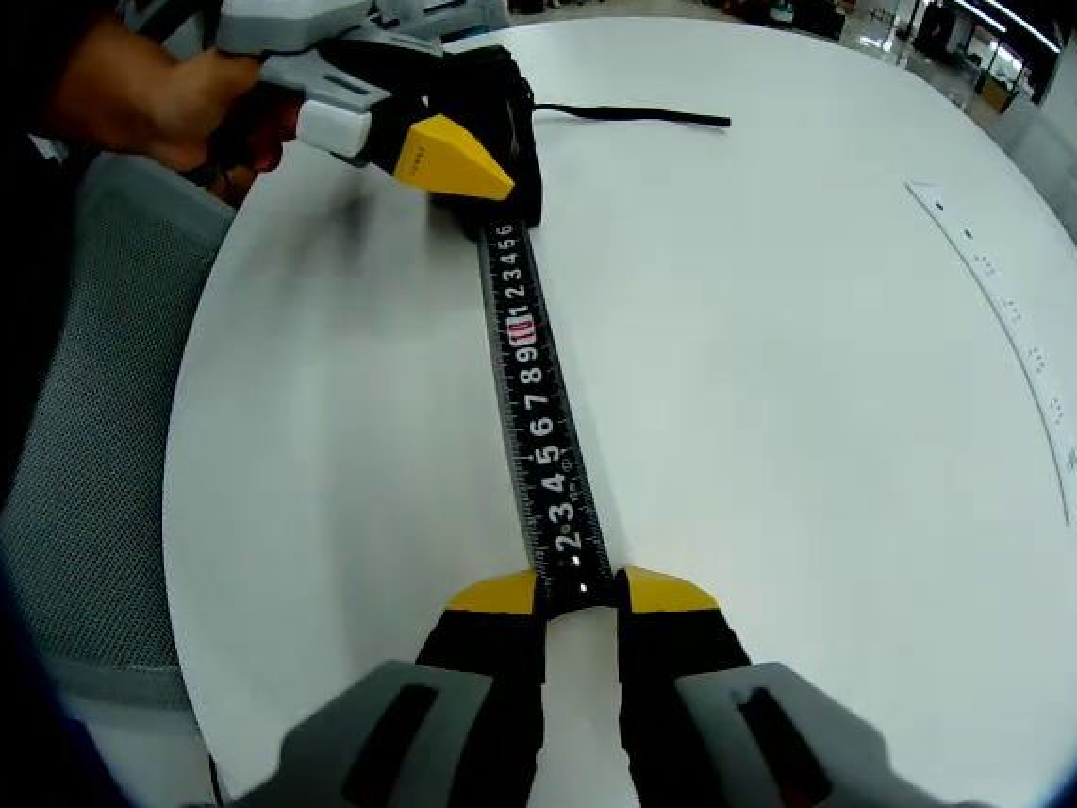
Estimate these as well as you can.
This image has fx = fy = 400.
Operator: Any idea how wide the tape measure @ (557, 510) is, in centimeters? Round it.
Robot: 2
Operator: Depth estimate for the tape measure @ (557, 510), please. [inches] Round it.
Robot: 4
